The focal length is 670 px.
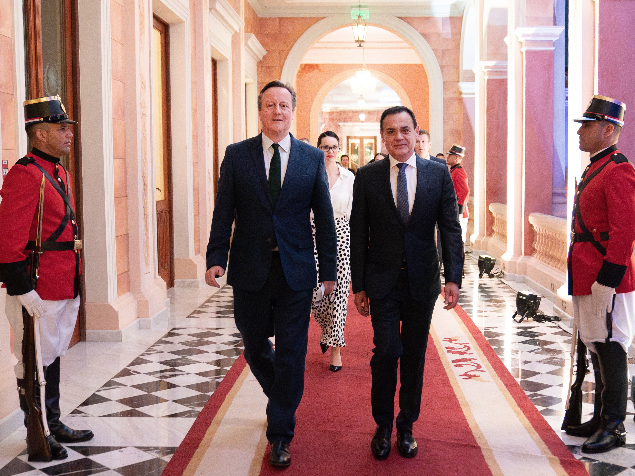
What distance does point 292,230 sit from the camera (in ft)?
10.8

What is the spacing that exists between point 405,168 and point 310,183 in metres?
0.48

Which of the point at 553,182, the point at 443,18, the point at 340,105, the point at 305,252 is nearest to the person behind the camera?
the point at 305,252

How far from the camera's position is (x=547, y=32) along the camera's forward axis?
9.20 meters

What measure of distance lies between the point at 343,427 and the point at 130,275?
11.4 feet

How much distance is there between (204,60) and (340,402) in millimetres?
6636

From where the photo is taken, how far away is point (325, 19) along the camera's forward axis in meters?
16.2

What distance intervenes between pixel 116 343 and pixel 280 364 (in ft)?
10.4

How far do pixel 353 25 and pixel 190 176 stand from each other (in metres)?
8.06

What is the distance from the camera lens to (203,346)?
5936 mm

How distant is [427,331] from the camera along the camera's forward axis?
336cm

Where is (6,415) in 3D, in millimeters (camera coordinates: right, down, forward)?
(-1757, 1004, 3820)

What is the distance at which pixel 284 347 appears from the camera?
327cm

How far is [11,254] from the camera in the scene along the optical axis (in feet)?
10.5

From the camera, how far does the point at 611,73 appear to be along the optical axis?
625cm

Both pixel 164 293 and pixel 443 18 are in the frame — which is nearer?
pixel 164 293

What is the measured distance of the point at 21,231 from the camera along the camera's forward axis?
127 inches

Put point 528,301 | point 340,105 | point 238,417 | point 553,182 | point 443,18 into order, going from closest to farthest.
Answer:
point 238,417, point 528,301, point 553,182, point 443,18, point 340,105

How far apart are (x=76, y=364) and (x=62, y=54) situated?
2.63m

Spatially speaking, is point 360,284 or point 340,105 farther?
point 340,105

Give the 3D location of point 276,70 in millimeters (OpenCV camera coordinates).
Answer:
(-994, -4055, 16276)

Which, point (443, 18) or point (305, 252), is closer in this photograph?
point (305, 252)

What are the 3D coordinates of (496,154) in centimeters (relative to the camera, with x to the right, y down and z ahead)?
(324, -151, 1212)
